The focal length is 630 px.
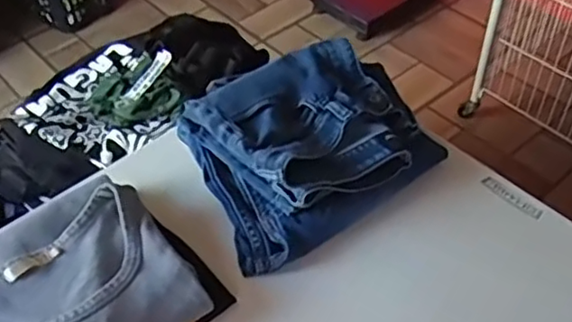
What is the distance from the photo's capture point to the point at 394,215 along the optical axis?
29.14 inches

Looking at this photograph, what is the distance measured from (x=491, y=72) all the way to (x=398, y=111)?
1.357 m

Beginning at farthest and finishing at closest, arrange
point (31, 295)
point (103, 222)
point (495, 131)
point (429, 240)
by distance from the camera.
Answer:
1. point (495, 131)
2. point (429, 240)
3. point (103, 222)
4. point (31, 295)

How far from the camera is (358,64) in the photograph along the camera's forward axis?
786mm

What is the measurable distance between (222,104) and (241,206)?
119 mm

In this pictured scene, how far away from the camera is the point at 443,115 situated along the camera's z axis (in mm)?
1902

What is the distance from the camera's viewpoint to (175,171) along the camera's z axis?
0.780 metres

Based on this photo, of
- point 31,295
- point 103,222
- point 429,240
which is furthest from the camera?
point 429,240

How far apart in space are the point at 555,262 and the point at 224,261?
358mm

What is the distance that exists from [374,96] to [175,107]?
410 mm

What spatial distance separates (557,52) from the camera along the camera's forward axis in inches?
79.42

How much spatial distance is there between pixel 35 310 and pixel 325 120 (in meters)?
0.362

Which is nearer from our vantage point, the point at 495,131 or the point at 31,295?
the point at 31,295

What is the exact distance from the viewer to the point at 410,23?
6.984 feet

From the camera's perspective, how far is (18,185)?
110.7 cm

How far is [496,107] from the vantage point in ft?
5.815

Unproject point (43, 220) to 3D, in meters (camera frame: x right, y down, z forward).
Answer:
(-0.259, 0.064, 0.673)

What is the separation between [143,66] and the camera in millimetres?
1126

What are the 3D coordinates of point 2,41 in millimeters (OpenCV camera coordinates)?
(-946, -393, 2144)

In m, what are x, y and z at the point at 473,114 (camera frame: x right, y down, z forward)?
(0.538, -0.132, 1.834)

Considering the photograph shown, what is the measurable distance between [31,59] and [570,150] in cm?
173.3

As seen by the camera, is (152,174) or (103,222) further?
(152,174)
